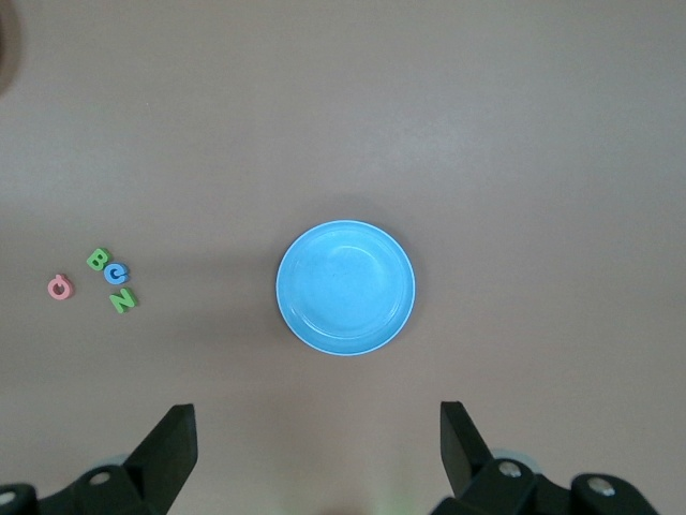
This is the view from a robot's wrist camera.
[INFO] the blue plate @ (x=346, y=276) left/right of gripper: right
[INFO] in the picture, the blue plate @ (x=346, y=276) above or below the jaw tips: above
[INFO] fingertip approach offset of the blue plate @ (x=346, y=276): 17.6 inches
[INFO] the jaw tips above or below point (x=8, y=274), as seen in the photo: below
